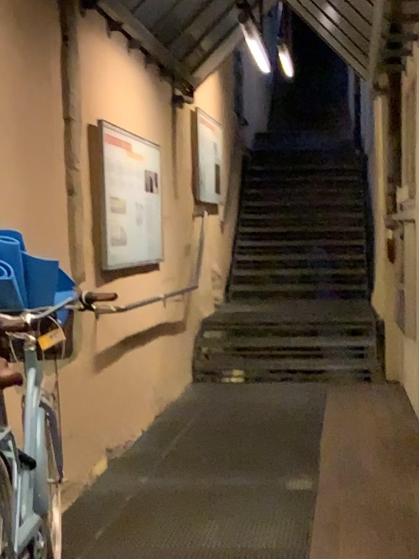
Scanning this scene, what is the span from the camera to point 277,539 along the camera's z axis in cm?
423

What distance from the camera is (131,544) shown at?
4257 mm

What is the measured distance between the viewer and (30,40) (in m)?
4.95

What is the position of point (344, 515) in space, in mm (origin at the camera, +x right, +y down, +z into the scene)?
(597, 1044, 4481)

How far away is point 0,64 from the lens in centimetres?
453

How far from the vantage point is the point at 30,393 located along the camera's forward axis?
3.57m

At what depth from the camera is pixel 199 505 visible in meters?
4.71

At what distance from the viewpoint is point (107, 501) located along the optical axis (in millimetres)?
4841

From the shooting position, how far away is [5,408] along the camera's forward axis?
3.16m

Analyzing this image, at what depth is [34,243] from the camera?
15.7ft
